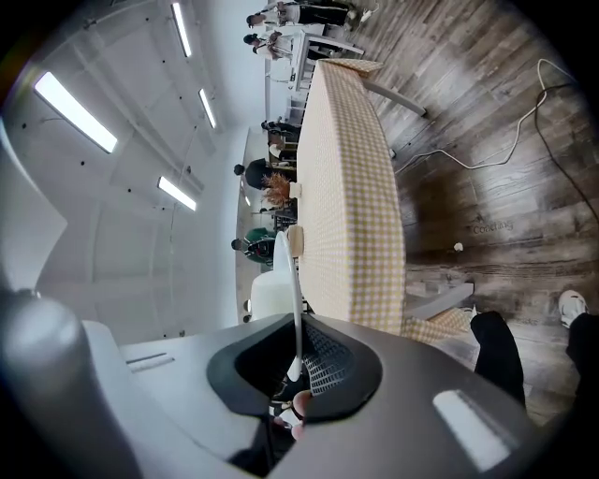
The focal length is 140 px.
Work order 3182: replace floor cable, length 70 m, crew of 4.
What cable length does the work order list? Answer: 70 m
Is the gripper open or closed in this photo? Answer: It looks closed around a thin white object.
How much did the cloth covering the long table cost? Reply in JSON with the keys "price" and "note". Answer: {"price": null, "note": "The photo can't show what the cloth cost."}
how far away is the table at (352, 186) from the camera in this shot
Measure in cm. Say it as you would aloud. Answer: Thirty-one centimetres
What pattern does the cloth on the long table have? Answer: It has a yellow and white checked pattern.
